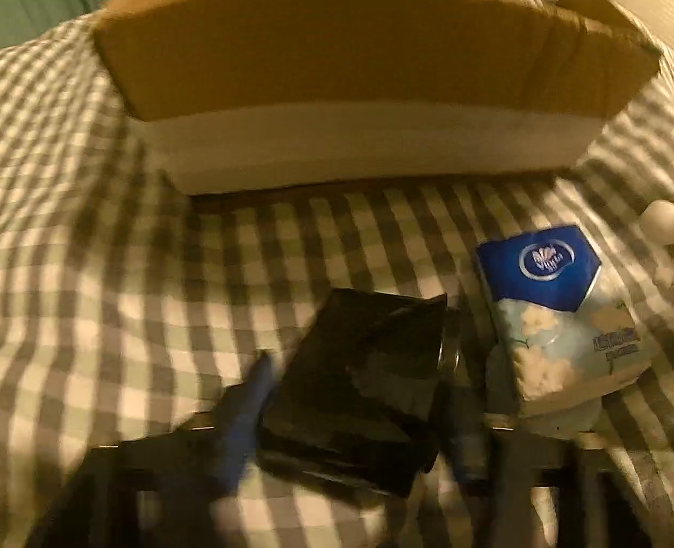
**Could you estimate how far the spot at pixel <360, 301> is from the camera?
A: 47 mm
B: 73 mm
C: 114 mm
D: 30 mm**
C

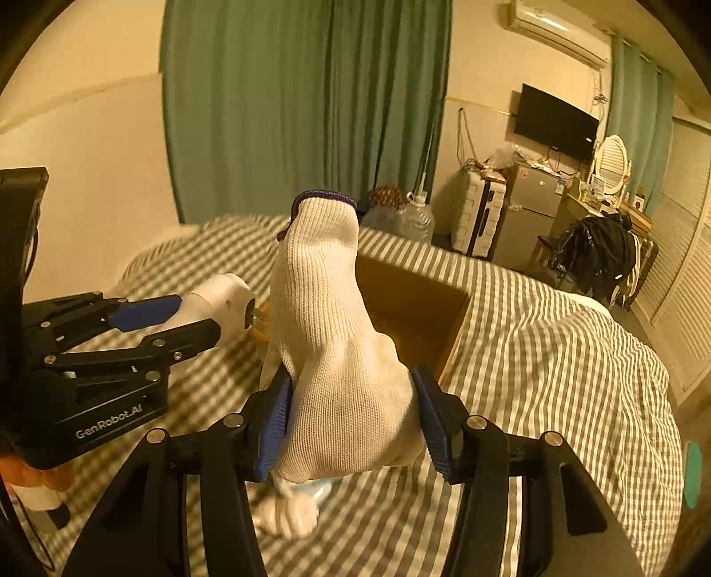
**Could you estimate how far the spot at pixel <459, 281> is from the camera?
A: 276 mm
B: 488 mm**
B

